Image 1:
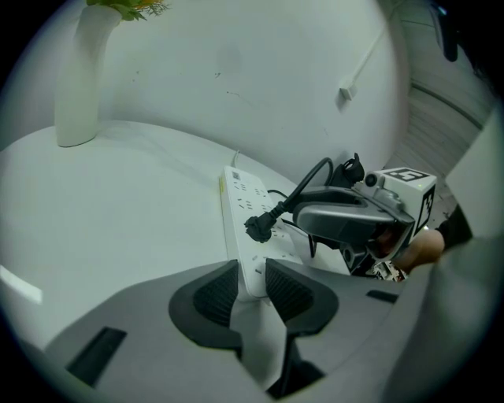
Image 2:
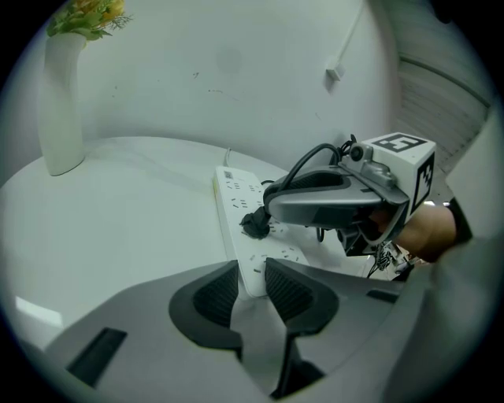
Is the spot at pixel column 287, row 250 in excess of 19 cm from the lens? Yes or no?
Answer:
no
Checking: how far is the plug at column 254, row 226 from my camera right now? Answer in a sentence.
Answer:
The plug at column 254, row 226 appears at a camera distance of 13.9 cm.
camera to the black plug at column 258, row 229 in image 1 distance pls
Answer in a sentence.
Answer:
The image puts the black plug at column 258, row 229 in image 1 at a depth of 14.0 cm.
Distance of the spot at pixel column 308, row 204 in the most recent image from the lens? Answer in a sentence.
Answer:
The spot at pixel column 308, row 204 in the most recent image lies at roughly 9.2 cm from the camera.
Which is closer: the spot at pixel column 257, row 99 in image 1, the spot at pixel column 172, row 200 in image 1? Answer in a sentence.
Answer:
Between the spot at pixel column 257, row 99 in image 1 and the spot at pixel column 172, row 200 in image 1, the one closer to the camera is the spot at pixel column 172, row 200 in image 1.
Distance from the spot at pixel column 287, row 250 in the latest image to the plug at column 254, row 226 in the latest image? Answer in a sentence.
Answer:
The direct distance between the plug at column 254, row 226 in the latest image and the spot at pixel column 287, row 250 in the latest image works out to 5.3 cm.
